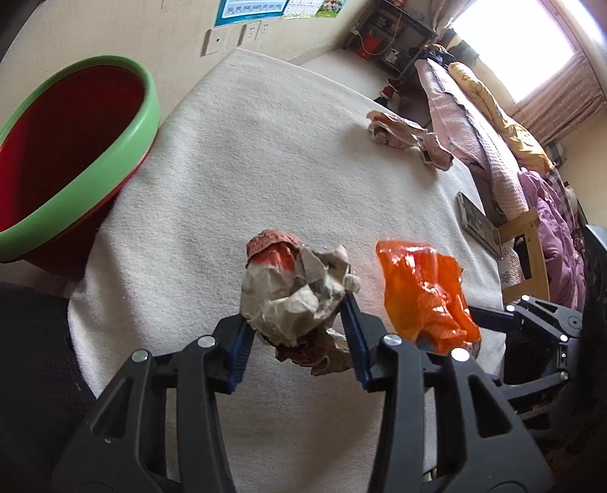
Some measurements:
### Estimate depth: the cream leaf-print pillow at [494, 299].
Not in the image.

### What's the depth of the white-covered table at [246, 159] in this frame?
Approximately 18.7 centimeters.

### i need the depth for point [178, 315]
Approximately 12.2 centimeters.

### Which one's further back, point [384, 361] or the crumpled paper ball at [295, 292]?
The crumpled paper ball at [295, 292].

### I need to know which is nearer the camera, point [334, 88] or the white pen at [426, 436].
White pen not visible.

